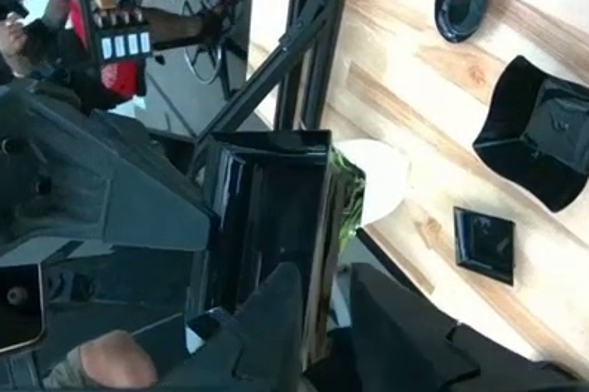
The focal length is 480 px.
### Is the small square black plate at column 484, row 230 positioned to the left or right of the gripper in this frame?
right

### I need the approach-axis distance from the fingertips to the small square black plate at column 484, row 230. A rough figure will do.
about 30 cm

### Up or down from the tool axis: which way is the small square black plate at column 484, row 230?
down

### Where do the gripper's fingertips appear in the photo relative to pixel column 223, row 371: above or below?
above

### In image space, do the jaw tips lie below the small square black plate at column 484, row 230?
yes

